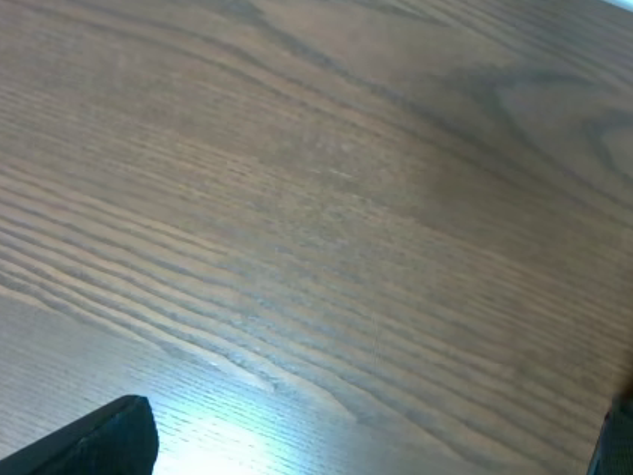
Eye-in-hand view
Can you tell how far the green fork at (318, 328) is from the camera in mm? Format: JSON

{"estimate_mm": null}

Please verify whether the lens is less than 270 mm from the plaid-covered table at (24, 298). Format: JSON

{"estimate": null}

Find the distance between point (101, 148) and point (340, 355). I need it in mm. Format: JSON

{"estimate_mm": 219}

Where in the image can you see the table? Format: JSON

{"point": [266, 205]}

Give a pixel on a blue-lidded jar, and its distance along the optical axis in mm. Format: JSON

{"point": null, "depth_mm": null}

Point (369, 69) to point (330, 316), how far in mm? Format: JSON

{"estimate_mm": 179}

